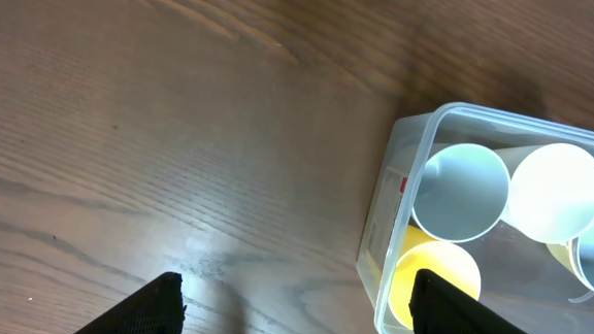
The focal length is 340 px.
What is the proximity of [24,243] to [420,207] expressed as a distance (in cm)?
37.2

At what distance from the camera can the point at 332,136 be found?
32.4cm

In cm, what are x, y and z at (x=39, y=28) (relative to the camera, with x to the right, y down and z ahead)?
(-22.1, -11.9, 28.1)

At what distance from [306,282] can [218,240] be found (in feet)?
0.330

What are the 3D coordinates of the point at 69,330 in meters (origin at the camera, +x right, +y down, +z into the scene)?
(-0.225, 0.162, 0.322)

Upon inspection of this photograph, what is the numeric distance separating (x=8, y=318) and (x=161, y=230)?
17.1 cm

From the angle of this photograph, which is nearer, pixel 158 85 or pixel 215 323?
pixel 158 85

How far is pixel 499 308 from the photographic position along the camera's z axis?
0.372m

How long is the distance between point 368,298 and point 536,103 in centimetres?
26.4

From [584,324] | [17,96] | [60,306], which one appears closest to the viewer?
[17,96]

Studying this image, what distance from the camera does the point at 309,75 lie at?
1.027ft

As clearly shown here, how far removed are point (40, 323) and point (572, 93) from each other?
0.581 m

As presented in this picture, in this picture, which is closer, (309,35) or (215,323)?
(309,35)

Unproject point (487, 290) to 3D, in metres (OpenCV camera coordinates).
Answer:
(0.208, 0.135, 0.367)

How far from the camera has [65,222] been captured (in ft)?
1.007

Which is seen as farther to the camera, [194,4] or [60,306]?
[60,306]

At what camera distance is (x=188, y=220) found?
320mm

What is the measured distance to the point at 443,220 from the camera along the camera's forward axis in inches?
11.57

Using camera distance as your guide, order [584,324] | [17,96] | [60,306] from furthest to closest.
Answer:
[584,324] → [60,306] → [17,96]

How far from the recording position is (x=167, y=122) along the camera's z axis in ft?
1.000

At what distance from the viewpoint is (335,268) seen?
34.4cm

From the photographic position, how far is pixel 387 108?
1.070 ft

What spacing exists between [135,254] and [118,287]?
0.039 metres
